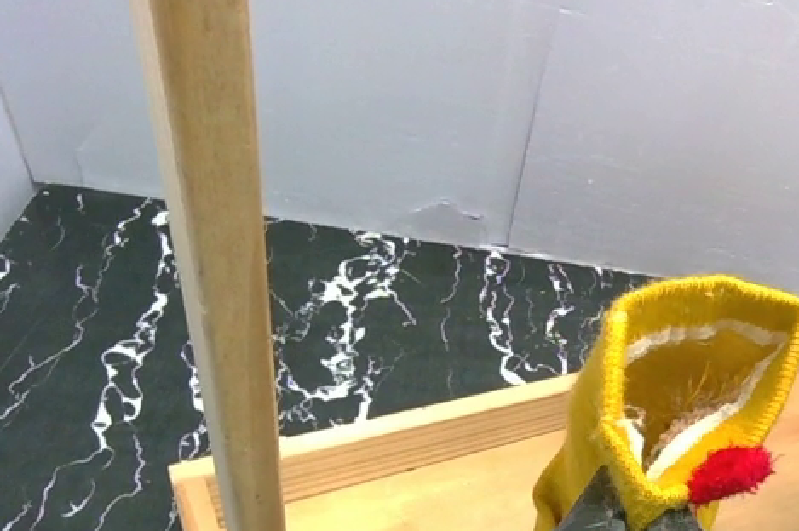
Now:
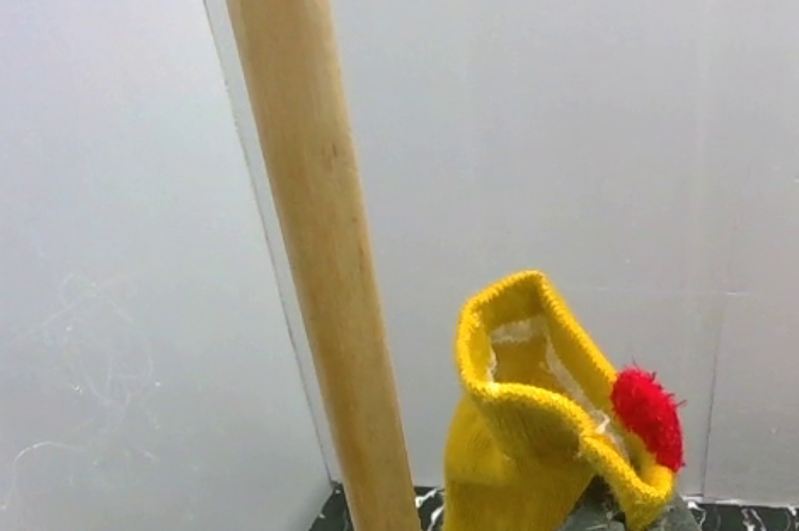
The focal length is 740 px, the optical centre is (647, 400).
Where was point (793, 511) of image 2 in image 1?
[599, 271]
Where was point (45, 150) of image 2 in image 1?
out of view
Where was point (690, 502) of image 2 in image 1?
[494, 252]
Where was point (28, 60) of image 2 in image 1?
out of view
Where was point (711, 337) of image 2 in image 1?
[536, 61]
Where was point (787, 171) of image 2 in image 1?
out of view
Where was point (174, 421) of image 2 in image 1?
out of view
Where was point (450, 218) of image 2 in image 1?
out of view
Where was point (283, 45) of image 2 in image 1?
out of view
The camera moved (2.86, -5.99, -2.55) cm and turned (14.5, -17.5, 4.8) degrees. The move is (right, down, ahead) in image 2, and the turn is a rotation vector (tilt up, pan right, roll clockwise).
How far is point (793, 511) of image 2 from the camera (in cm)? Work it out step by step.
Match in image 1: (599, 271)
Lens distortion: small
With the camera's turn undone = (599, 271) rotated by (-14.5, 17.5, -4.8) degrees = (826, 455)
Disparity in y = 455 - 511 = -56 px
Pixels from centre = 455 - 400 = 55 px
Depth = (focal length * move down - pixels from centre * move ahead) / disparity = (740 * (-5.99) - 55 * (-2.55)) / (-56) = (-4432.6 - (-140.25)) / (-56) = -4292.35 / (-56) = 76.6 cm
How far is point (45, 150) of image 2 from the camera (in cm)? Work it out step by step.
Match in image 1: out of view, so can't triangulate
Estimated depth ≈ 42.5 cm
